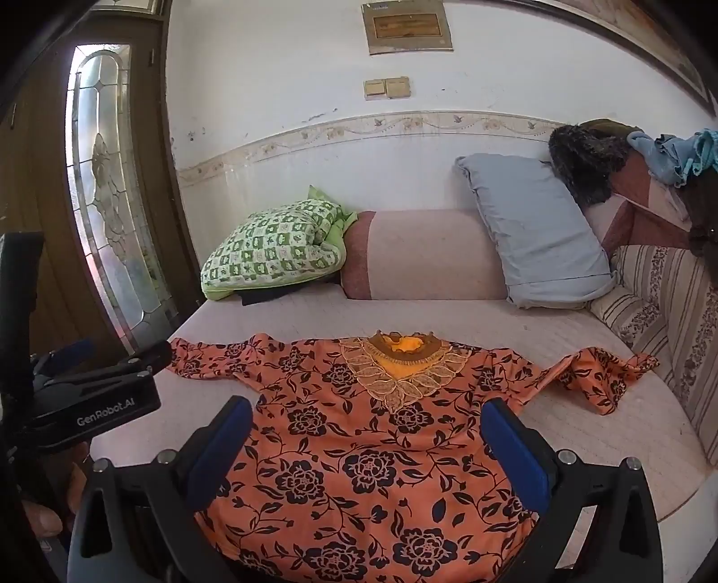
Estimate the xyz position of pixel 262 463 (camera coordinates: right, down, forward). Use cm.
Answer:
(-15.1, 22.4, 34.5)

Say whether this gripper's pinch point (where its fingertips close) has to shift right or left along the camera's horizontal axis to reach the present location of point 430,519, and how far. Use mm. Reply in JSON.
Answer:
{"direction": "right", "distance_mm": 83}

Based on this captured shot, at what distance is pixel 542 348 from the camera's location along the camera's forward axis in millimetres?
521

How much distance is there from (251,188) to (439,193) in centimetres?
78.6

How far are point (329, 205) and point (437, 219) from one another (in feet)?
1.167

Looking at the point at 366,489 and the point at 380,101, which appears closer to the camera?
the point at 366,489

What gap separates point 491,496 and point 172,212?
56.95 inches

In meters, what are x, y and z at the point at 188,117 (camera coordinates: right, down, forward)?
(-0.845, -0.946, 0.865)

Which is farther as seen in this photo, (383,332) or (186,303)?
(186,303)

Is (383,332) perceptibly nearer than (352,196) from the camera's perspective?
Yes

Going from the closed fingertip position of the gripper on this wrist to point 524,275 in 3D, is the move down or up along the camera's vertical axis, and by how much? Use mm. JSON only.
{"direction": "up", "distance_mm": 129}

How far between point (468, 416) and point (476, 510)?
167 mm

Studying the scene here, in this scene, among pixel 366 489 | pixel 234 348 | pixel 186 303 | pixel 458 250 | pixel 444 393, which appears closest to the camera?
pixel 366 489

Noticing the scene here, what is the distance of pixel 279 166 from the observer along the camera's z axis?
967mm

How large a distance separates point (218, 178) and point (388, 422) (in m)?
1.222

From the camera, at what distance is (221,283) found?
76.9 centimetres

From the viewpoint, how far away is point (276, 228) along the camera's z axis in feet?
2.340

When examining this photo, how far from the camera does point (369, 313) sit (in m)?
0.736

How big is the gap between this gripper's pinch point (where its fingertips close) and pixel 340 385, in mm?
386

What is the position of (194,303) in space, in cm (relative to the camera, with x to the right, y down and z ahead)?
(-83.0, -4.7, 116.0)

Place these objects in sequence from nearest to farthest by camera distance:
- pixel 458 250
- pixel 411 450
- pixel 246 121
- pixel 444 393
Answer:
1. pixel 411 450
2. pixel 444 393
3. pixel 458 250
4. pixel 246 121

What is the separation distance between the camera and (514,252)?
1.986 feet

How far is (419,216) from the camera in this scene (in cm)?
85.3

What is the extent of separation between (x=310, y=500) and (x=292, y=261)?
22.73 inches

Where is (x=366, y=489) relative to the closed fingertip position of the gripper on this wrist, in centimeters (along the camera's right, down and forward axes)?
(0.3, 19.7, 18.0)

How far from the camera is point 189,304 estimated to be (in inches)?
44.56

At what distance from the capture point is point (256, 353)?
572mm
